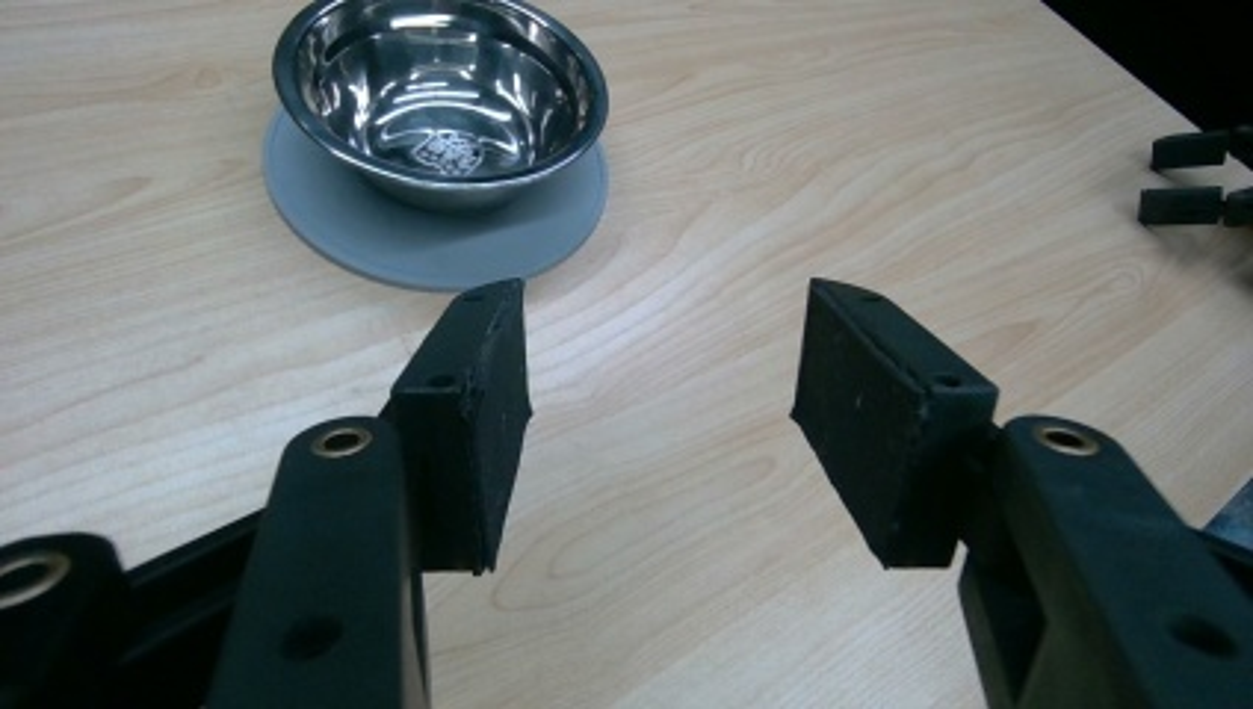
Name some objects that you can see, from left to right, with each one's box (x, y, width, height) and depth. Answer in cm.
round gray mat: [263, 109, 346, 181], 28.0 cm
shiny metal bowl: [272, 0, 337, 210], 31.8 cm

